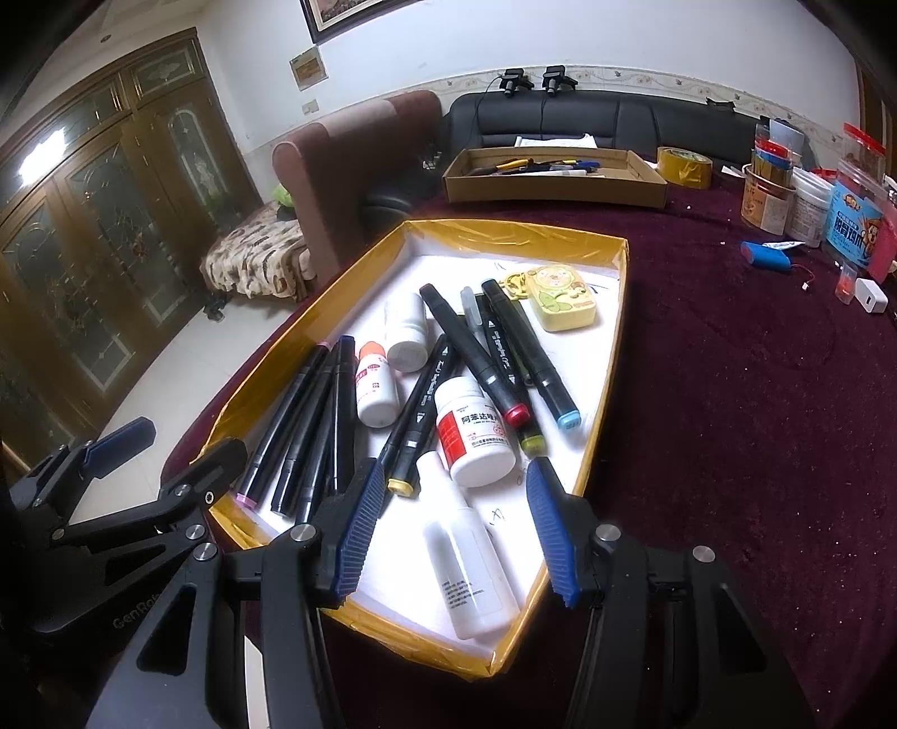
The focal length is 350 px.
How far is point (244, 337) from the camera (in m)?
1.791
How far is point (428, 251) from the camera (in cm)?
34.9
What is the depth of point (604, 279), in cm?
27.5
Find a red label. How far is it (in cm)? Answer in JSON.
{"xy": [474, 432], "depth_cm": 16.8}
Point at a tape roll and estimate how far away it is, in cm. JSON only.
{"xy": [684, 165], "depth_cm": 38.8}
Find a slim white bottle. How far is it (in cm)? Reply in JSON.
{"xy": [468, 566], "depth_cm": 12.8}
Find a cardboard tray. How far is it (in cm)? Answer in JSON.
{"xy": [555, 180], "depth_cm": 36.4}
